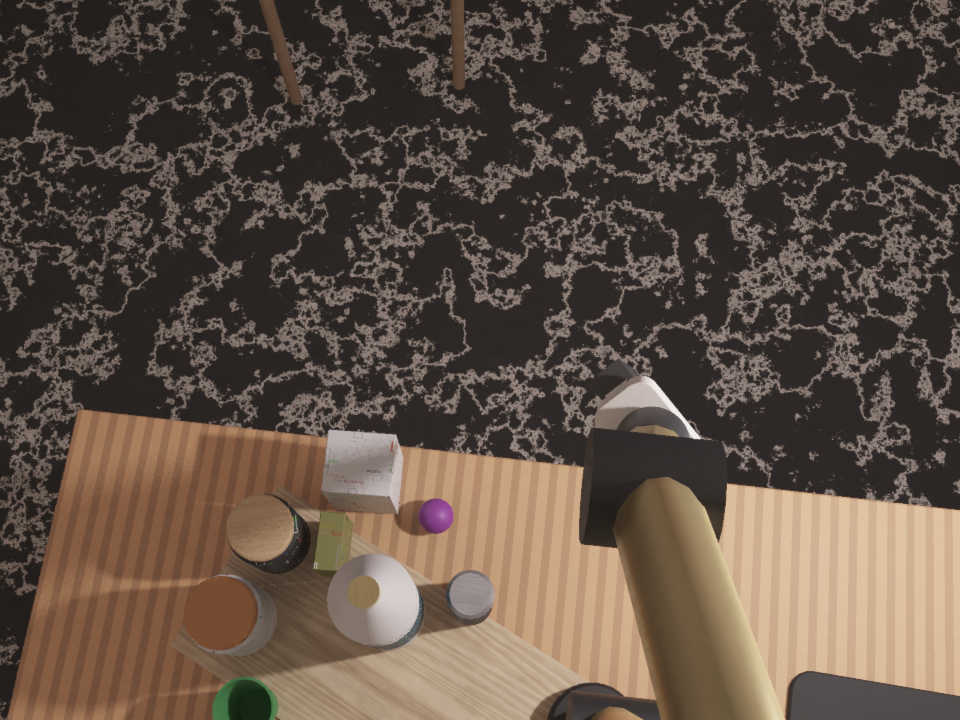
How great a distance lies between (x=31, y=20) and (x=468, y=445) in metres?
1.465

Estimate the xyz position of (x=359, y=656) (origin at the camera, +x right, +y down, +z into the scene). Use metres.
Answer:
(-0.143, 0.352, 1.285)

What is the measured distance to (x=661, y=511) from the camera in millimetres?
661

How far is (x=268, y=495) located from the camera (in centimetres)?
121.6

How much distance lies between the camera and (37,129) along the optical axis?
97.99 inches

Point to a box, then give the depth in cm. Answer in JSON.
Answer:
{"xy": [332, 543], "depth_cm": 123.6}

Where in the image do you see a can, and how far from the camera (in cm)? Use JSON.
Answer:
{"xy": [470, 597], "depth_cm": 117.4}

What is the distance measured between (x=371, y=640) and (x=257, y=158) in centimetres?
164.0

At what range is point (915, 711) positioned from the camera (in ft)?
4.145

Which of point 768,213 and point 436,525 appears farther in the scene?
point 768,213

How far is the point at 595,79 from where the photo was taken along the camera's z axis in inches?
99.71

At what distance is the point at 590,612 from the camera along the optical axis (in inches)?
51.33

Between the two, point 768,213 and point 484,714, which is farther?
point 768,213

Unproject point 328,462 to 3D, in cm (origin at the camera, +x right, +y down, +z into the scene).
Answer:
(-17.1, 11.6, 122.0)

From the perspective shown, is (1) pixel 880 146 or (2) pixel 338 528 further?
(1) pixel 880 146

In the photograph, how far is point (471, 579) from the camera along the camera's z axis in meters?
1.180

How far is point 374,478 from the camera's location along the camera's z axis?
3.986 ft

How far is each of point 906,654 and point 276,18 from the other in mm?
1661

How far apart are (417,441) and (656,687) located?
172.3cm
